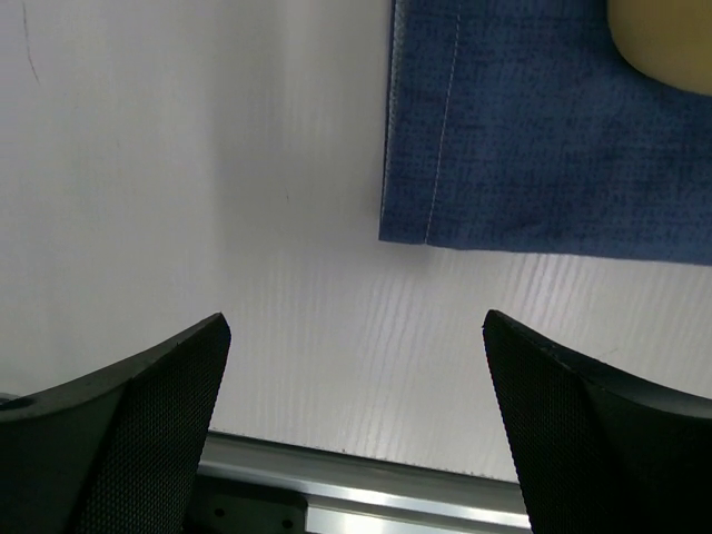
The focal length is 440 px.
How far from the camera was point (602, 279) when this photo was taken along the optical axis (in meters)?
0.194

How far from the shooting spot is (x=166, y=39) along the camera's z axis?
7.08 inches

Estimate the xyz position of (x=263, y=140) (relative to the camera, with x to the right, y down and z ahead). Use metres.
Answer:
(-0.042, -0.056, 0.189)

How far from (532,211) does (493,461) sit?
0.135 metres

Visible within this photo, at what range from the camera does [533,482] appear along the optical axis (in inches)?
4.29

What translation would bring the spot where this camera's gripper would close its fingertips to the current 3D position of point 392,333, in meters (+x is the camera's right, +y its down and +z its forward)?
(0.018, 0.013, 0.062)

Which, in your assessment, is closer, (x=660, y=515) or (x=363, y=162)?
(x=660, y=515)

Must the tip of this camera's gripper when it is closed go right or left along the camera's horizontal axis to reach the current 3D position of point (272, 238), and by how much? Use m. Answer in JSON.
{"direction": "left", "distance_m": 0.039}

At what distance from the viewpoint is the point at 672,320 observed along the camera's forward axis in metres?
0.196

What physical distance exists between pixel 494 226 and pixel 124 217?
17.0cm

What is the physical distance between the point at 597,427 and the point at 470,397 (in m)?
0.144

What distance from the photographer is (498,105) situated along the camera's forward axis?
17.0 cm

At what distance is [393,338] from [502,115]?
4.36 inches

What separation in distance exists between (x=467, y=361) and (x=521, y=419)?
0.096 m

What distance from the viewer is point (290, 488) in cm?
25.3

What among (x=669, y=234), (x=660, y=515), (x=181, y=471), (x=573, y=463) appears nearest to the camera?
(x=660, y=515)

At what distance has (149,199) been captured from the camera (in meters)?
0.202

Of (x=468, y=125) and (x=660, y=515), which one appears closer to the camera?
(x=660, y=515)

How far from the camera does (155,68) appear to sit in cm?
18.4

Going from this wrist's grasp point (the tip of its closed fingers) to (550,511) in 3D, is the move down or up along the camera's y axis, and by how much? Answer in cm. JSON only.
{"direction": "down", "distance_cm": 3.8}

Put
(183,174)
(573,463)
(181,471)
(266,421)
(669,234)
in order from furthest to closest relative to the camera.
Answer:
(266,421)
(183,174)
(669,234)
(181,471)
(573,463)

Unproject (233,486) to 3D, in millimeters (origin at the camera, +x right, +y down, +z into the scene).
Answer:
(-75, 127, 254)

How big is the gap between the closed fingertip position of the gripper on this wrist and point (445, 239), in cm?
6.1

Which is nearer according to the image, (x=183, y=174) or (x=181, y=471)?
(x=181, y=471)

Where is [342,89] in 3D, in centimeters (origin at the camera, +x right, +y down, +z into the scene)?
(-0.7, -7.5, 18.0)

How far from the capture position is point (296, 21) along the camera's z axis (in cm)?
17.3

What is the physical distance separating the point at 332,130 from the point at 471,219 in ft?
0.229
